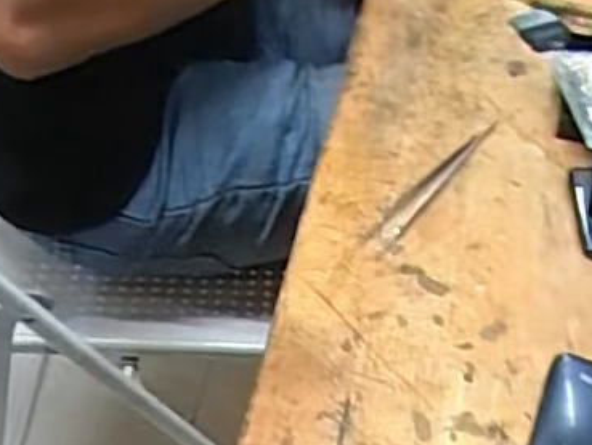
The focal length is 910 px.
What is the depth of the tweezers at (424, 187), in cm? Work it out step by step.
Edge pixels: (490, 124), (379, 248)
Physical size across the view: about 10.4 cm
Size in the image = sqrt((490 - 379)^2 + (248 - 124)^2) = 166 px
Depth = focal length * physical size / size in the image = 910 * 10.4 / 166 = 57.0 cm
